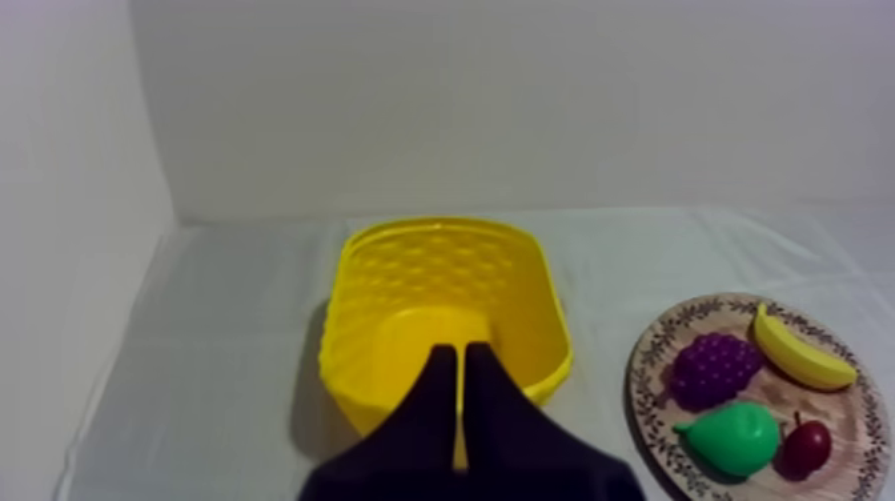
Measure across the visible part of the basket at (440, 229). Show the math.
True size ≈ 19.9 cm
Opposite edges: (321, 338), (557, 297)
Apparent size = sqrt((557 - 321)^2 + (338 - 297)^2) = 240 px
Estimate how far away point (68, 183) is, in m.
0.424
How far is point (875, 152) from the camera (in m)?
0.718
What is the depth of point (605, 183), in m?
0.727
